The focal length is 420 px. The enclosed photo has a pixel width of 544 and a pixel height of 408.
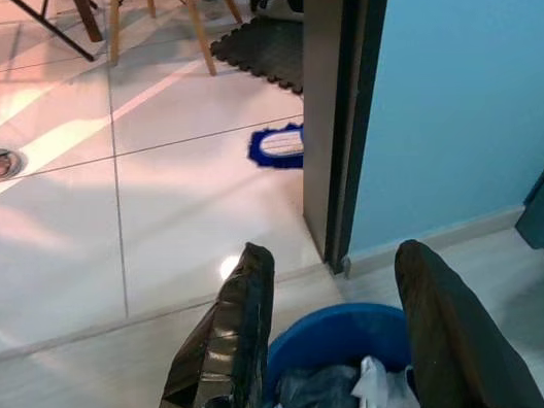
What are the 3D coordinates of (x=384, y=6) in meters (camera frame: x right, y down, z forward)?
(0.122, -0.213, 0.459)

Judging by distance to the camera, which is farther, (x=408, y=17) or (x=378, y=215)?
(x=378, y=215)

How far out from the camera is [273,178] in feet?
3.547

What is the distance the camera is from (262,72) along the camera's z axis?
134.9cm

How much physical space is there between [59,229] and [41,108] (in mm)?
492

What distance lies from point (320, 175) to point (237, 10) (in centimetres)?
100.1

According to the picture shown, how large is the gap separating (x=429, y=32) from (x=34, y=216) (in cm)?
95.8

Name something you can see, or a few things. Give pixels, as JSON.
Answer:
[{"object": "bin", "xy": [333, 330]}]

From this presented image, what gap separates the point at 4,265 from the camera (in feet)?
3.130

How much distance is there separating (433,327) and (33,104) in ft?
4.890

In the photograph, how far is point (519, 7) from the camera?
1.642 feet

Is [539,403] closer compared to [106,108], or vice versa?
[539,403]

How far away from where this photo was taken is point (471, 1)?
1.562 feet

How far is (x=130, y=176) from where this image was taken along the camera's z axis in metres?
1.110

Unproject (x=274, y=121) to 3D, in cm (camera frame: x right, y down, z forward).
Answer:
(0.8, -23.6, 122.2)

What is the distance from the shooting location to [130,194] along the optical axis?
1.072 m

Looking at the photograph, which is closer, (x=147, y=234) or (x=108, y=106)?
(x=147, y=234)

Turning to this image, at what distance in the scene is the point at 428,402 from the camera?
0.074 m
